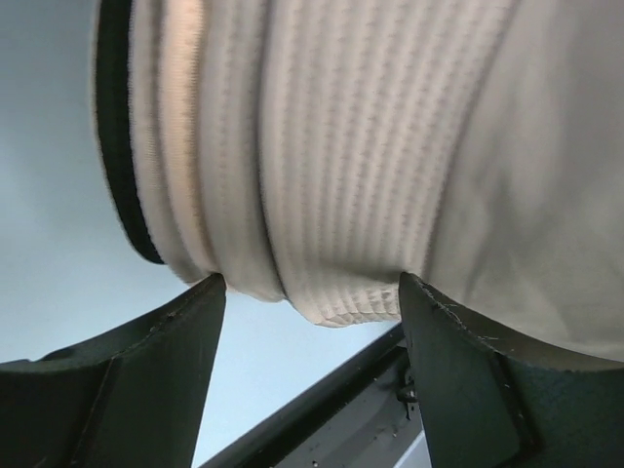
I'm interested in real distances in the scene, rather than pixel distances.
The direct distance between the spot at pixel (339,130) and the spot at pixel (428,38) works out to 33 mm.
In camera coordinates, the spot at pixel (339,130) has a depth of 108 mm.
The spot at pixel (107,404) and the spot at pixel (20,59) are 204 mm apart.
From the look of it, the spot at pixel (428,38) is 98 mm from the camera.
The spot at pixel (507,149) has a depth from the camera of 117 mm.
The camera is separated from the spot at pixel (107,404) by 66 mm.
Between the spot at pixel (20,59) and the spot at pixel (509,320), the object deeper in the scene is the spot at pixel (20,59).
